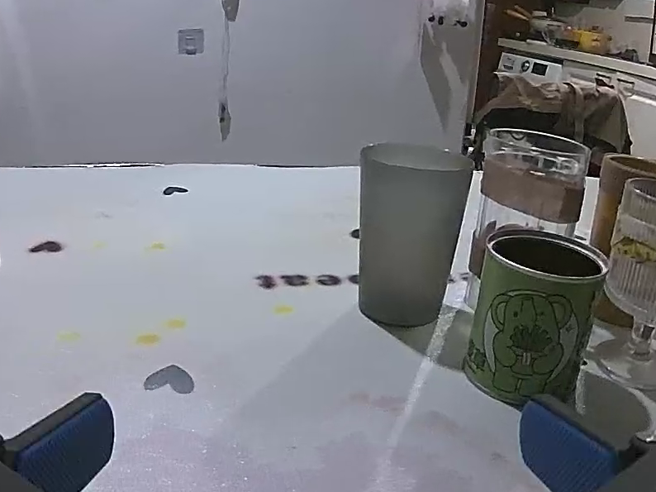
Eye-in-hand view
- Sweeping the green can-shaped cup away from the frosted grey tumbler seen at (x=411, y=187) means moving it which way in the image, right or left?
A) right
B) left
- A)
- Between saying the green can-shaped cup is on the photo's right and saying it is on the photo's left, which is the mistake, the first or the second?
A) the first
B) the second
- B)
